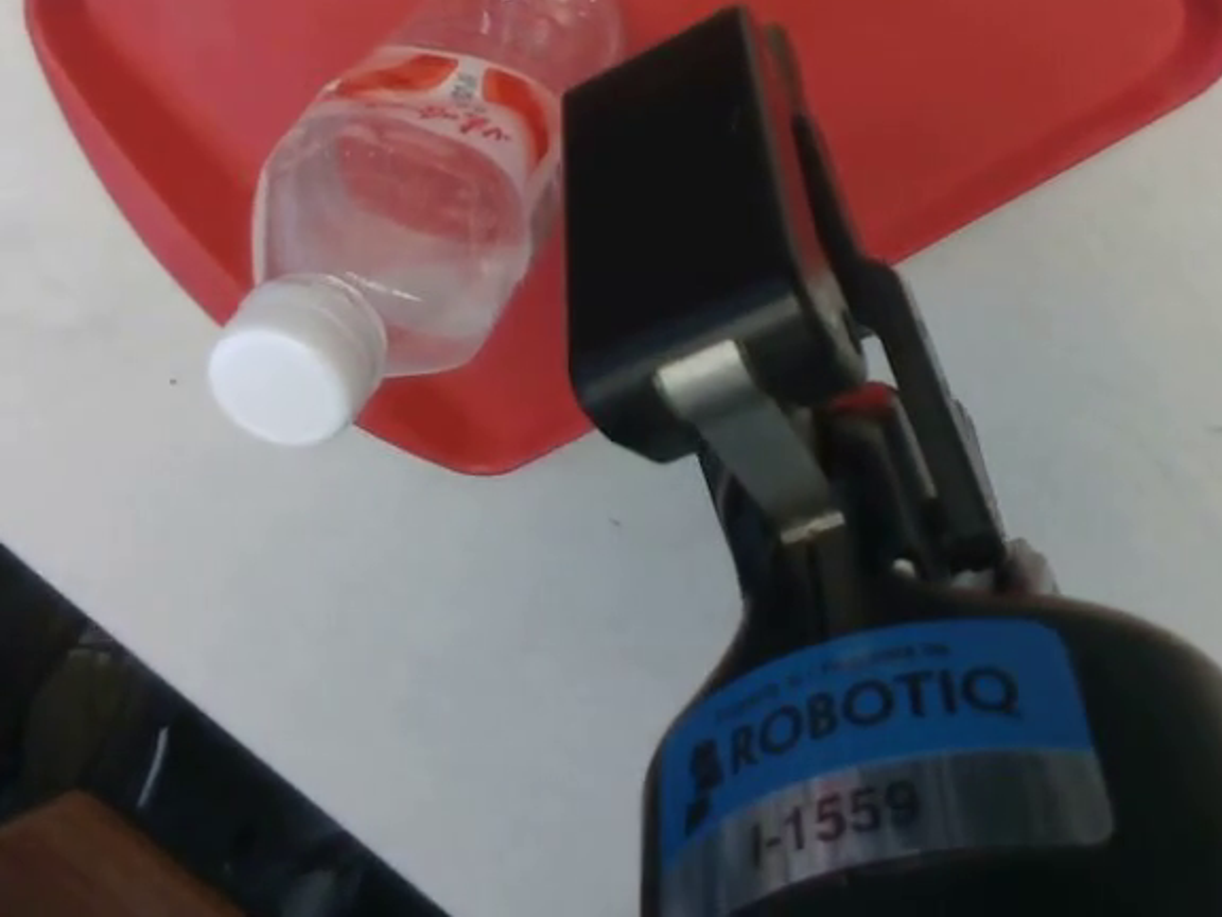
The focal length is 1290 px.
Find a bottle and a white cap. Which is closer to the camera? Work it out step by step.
Bottle: pixel (408, 200), depth ≈ 30.0 cm
White cap: pixel (300, 355), depth ≈ 26.3 cm
Comparison: 26.3 < 30.0
Closer: white cap
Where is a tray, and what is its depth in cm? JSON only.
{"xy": [987, 41], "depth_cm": 42.5}
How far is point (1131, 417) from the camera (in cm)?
50.3
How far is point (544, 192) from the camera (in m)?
0.335
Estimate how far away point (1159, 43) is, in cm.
41.7
